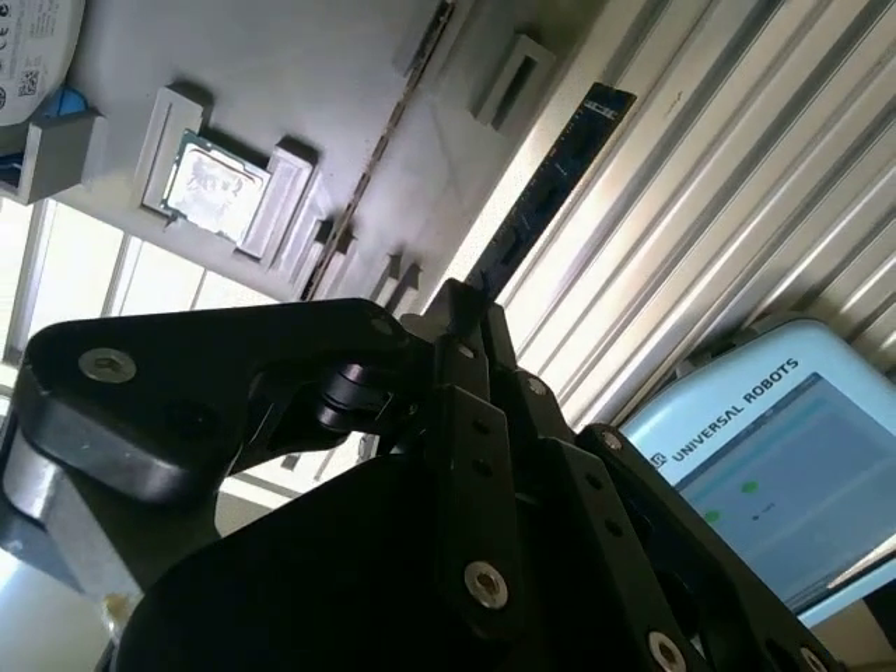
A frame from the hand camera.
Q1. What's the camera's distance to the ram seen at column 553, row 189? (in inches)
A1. 5.5

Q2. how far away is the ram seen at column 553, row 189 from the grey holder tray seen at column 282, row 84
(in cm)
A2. 14.6

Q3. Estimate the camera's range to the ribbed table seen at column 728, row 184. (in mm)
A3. 261

